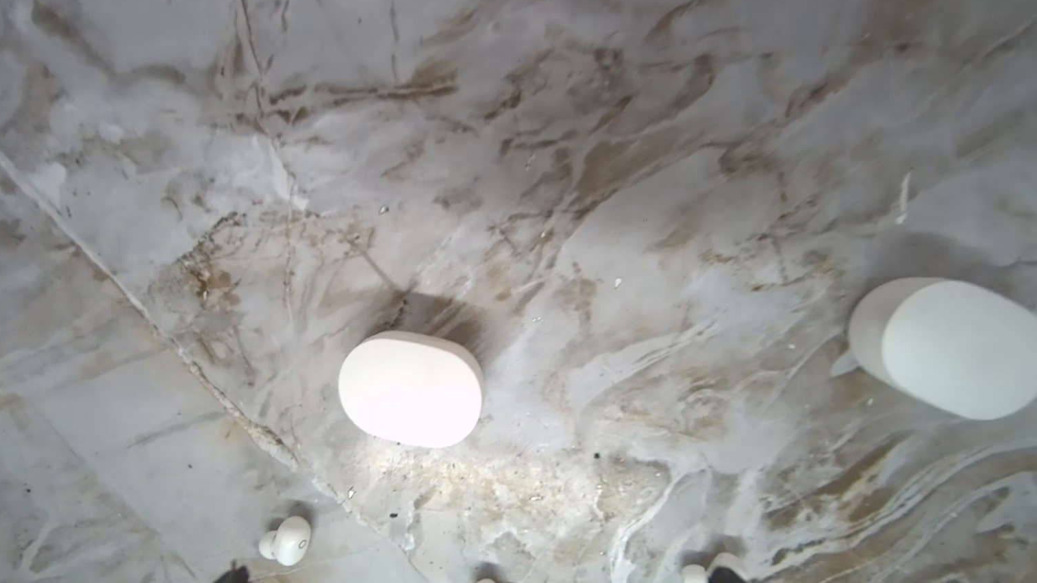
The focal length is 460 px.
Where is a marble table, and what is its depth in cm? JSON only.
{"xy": [116, 138], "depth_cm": 20.2}
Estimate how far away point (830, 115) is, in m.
0.176
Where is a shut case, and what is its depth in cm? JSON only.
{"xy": [409, 388], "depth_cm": 18.5}
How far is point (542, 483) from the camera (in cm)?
21.4
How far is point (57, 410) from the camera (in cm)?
23.1
